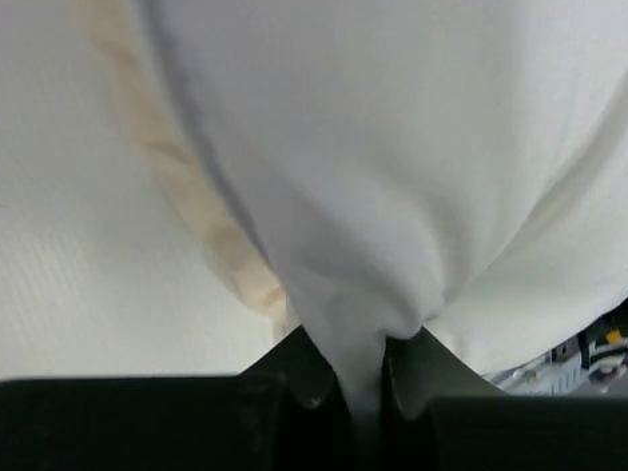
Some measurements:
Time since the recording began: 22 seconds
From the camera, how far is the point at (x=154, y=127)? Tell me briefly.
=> Depth: 214 millimeters.
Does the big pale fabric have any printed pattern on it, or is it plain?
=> It looks plain, with no printed pattern visible.
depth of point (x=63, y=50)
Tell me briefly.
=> Its depth is about 200 millimeters.
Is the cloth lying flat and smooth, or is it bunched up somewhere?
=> It is bunched up, gathering into folds near the bottom center.
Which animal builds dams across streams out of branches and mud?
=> Beavers build dams out of branches and mud.
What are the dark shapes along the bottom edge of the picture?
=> They look like the black jaws of the gripper.
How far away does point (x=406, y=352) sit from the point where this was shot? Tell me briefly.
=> The camera is 89 millimeters from point (x=406, y=352).
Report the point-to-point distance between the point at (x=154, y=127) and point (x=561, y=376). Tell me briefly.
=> 418 millimeters or so.
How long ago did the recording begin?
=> The recording began 22 seconds ago.
